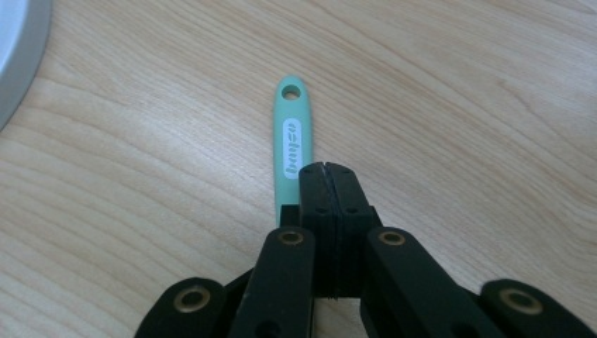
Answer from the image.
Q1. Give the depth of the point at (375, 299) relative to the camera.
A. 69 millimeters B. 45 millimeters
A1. A

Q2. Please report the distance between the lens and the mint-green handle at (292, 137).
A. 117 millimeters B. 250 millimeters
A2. A

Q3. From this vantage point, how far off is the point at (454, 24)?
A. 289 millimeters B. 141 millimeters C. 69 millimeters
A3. B

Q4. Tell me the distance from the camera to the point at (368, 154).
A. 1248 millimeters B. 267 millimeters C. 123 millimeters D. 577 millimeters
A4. C

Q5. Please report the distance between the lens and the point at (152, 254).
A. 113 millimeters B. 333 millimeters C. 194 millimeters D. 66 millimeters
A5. A

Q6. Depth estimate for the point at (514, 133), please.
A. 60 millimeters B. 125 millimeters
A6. B

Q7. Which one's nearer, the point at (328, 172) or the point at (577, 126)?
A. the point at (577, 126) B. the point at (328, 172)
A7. B

